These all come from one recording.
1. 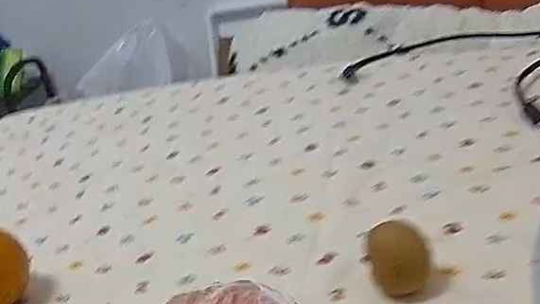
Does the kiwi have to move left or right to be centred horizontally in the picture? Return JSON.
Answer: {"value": "left"}
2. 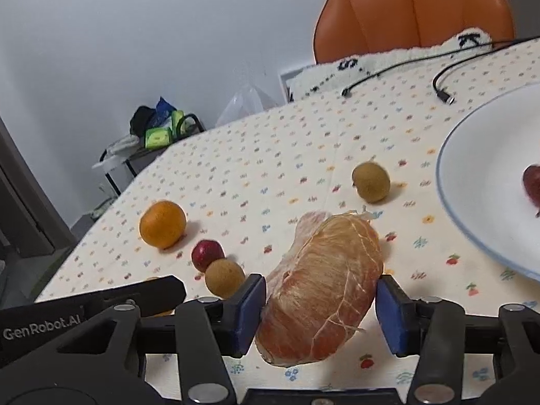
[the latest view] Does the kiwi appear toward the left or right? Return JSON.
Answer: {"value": "right"}
